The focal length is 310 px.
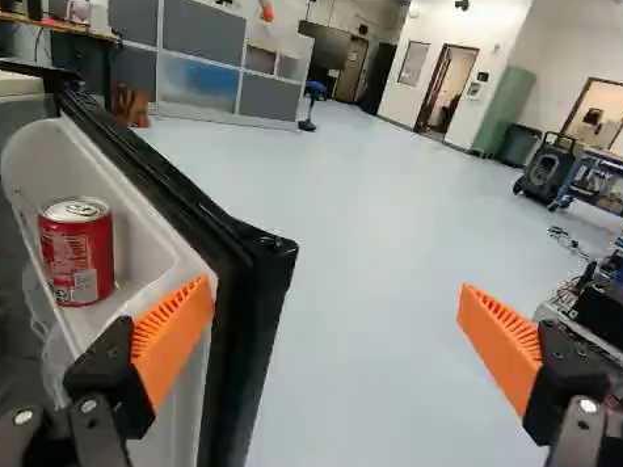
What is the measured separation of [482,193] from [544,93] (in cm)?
355.9

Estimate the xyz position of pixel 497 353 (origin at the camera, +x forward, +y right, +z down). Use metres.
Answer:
(0.136, 0.084, 0.054)

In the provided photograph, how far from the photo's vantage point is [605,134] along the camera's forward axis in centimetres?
484.7

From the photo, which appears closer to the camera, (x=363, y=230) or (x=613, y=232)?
(x=363, y=230)

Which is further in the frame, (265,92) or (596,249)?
(265,92)

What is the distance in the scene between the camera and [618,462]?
94 mm

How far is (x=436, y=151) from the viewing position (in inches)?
229.94

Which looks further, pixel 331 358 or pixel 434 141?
pixel 434 141

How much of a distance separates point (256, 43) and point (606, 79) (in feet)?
19.087

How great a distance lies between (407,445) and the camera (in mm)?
941

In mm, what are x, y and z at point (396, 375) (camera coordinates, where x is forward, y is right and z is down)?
(1153, 317, 524)

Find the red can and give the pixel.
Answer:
(78,253)

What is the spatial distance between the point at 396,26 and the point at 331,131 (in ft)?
16.514

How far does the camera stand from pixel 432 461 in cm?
91.1

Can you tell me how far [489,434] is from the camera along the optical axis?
1016mm

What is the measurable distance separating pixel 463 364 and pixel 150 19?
3841 millimetres

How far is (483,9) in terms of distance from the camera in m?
5.598

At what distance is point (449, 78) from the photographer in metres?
6.653
